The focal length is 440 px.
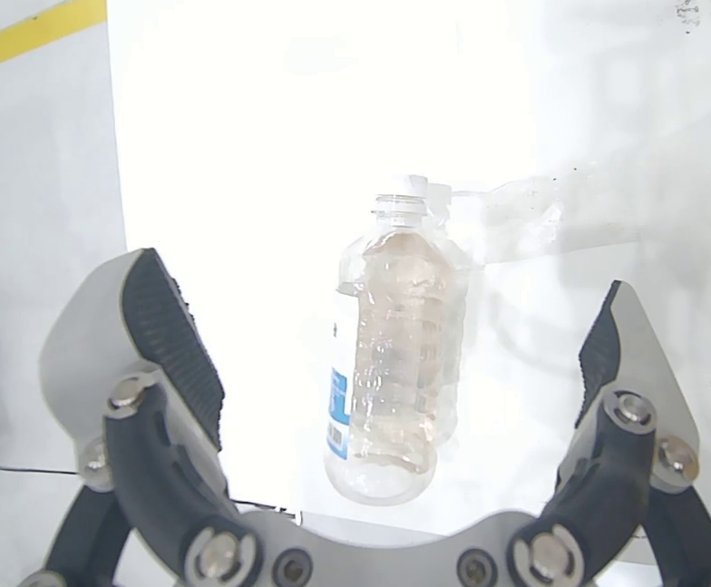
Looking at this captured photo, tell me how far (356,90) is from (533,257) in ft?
0.50

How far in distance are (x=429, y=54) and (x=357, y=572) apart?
0.872 ft

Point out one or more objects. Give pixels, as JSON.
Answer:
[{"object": "clear plastic bottle", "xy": [392, 364]}]

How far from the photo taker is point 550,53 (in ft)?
0.74

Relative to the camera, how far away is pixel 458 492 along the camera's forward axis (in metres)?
0.29

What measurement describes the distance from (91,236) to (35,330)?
393mm

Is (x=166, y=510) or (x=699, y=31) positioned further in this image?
(x=699, y=31)

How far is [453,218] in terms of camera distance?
260 mm

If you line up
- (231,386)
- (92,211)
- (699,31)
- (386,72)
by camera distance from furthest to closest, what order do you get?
(92,211) → (231,386) → (386,72) → (699,31)

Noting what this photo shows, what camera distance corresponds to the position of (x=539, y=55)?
22.7 cm

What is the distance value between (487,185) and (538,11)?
101mm

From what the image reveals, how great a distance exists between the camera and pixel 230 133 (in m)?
0.31

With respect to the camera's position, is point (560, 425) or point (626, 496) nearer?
point (626, 496)

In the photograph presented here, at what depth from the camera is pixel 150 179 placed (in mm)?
346

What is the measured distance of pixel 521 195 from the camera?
0.24 m

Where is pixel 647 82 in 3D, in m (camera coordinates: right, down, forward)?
(0.156, -0.112, 0.208)

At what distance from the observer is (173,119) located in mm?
329

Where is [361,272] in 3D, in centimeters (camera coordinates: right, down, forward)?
(0.4, -1.4, 28.6)
